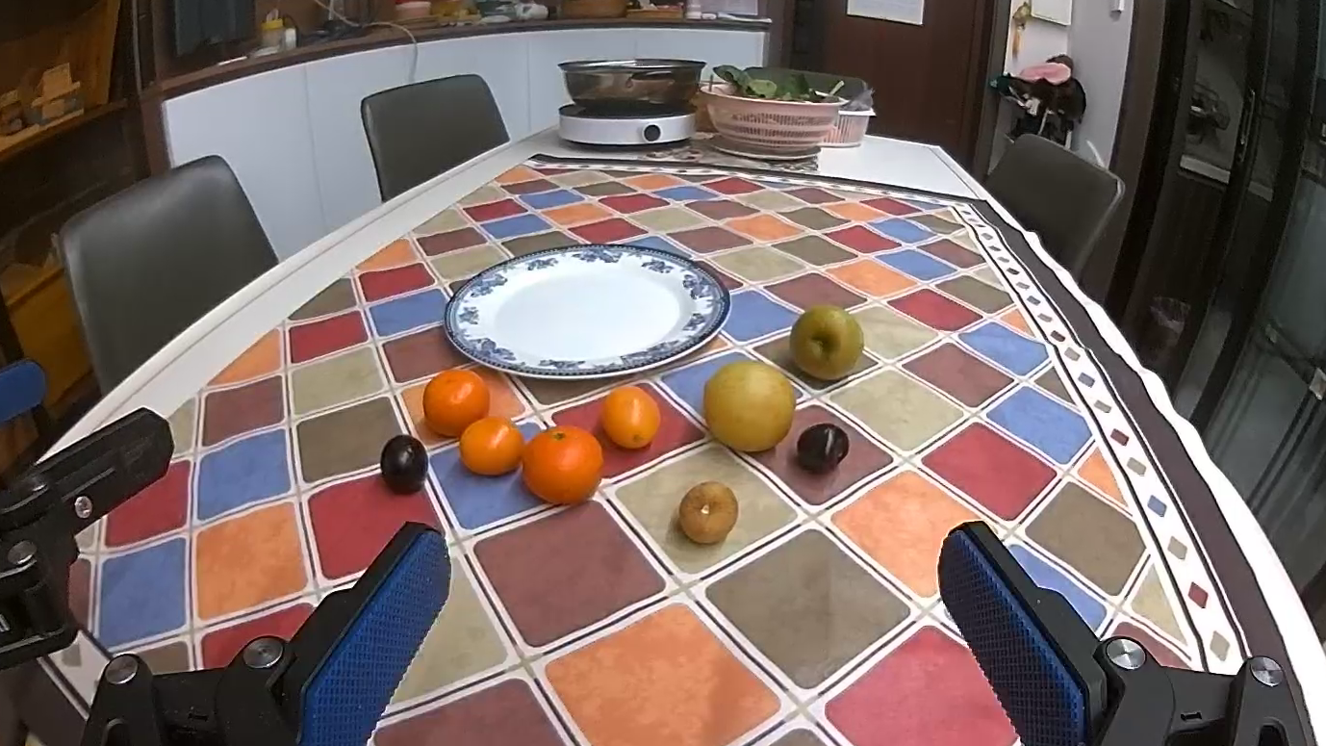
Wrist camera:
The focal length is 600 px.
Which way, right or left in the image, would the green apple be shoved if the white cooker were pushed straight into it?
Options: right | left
right
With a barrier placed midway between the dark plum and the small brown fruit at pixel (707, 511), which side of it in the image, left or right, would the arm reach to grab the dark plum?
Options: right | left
left
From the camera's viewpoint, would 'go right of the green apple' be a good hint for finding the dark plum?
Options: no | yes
no
